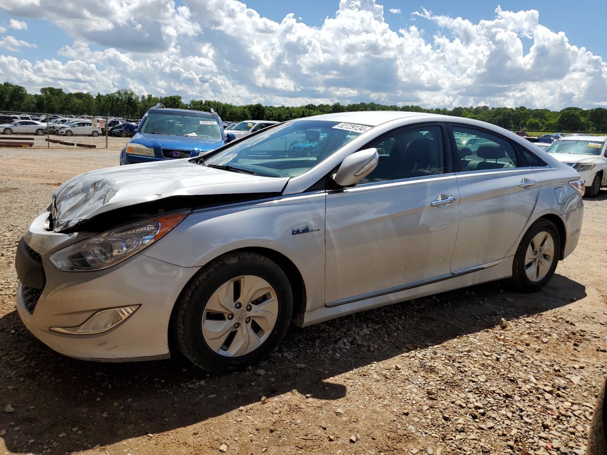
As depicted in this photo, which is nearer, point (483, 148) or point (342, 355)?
point (342, 355)

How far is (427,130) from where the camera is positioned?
393cm

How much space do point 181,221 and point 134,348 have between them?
746mm

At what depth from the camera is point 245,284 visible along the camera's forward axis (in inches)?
115

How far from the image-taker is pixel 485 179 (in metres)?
4.13

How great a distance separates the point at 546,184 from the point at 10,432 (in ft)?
14.9

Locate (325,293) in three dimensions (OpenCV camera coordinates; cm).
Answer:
(15, 45, 329)

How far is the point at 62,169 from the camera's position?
48.2 feet

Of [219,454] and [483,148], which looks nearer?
[219,454]

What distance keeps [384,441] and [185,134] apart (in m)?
8.62

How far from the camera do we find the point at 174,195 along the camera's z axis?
9.07ft

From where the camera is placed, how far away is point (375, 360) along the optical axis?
3.35m

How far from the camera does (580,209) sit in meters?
4.92

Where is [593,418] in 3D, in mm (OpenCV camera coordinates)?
(1021, 674, 1720)

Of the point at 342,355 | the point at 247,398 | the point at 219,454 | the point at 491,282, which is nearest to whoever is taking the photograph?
the point at 219,454

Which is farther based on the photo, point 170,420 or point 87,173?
point 87,173

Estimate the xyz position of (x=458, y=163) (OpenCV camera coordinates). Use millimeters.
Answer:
(1277, -530, 4027)

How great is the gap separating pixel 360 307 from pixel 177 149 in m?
6.47

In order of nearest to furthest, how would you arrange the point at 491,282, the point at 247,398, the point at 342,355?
the point at 247,398
the point at 342,355
the point at 491,282

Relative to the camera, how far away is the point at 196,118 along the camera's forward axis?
35.1 ft

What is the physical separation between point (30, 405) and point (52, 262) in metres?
0.78

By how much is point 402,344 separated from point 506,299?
5.14 ft

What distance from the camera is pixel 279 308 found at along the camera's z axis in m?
3.10
